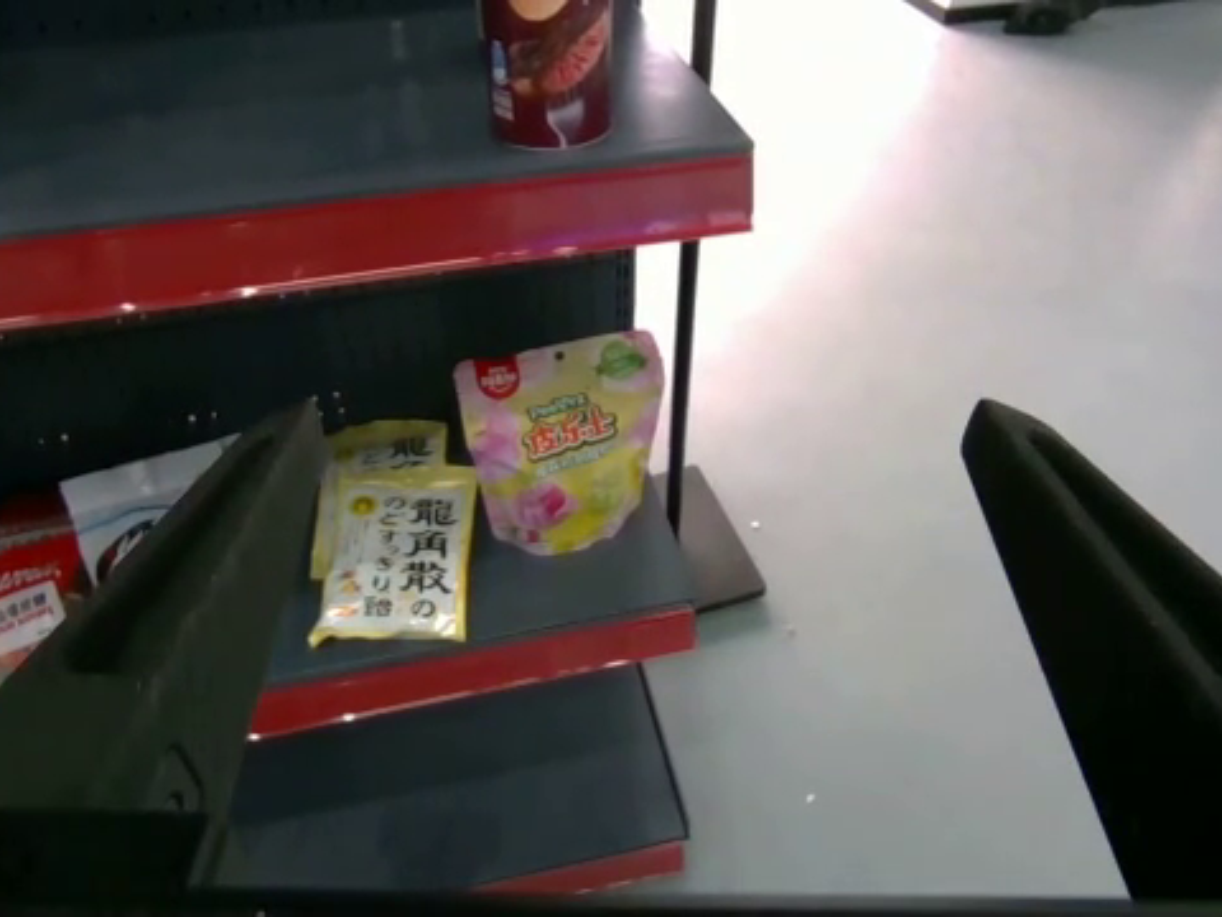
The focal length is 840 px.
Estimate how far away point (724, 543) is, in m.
1.449
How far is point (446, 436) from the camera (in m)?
0.897
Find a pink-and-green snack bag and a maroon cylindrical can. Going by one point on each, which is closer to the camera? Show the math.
Pink-and-green snack bag: at (558, 403), depth ≈ 69.5 cm
Maroon cylindrical can: at (553, 72), depth ≈ 40.9 cm
Comparison: 40.9 < 69.5
Answer: maroon cylindrical can
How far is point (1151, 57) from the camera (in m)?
2.973
